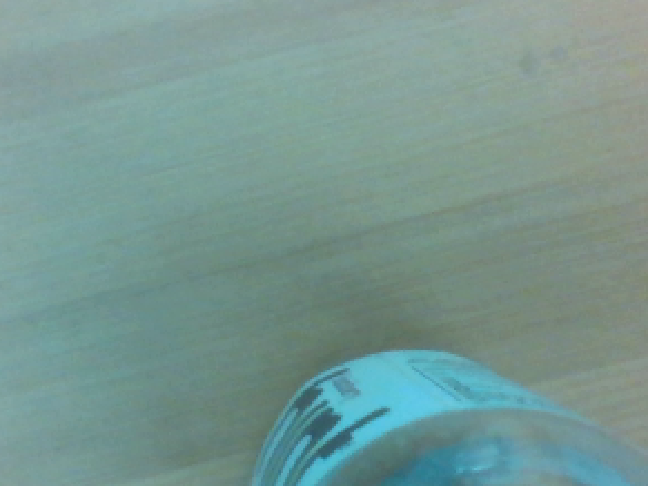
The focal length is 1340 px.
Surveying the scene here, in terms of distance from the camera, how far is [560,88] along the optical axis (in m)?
0.30

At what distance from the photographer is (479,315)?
302 millimetres

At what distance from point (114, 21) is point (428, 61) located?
0.07 m

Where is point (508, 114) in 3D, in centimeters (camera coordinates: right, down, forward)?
(4.1, -2.8, 30.4)

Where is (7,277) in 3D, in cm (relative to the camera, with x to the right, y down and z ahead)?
(-6.9, 0.8, 29.2)

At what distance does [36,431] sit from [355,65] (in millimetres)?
107

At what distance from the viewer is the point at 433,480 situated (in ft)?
0.57

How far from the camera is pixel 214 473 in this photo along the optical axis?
29.5 centimetres

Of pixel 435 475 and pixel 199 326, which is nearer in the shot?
pixel 435 475

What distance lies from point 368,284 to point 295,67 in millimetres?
50

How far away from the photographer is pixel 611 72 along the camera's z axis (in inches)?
12.06

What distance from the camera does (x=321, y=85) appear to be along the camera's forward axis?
0.982 feet

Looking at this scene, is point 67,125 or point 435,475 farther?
point 67,125

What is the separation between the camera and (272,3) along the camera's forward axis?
298mm

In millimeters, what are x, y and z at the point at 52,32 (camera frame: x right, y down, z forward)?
(-59, -46, 293)

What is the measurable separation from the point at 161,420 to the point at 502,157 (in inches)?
3.75

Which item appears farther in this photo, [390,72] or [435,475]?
[390,72]

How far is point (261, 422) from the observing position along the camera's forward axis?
297 mm

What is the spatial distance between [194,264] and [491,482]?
13.8 centimetres

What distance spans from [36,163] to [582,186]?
4.75 inches

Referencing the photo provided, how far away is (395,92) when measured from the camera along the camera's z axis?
0.30 metres
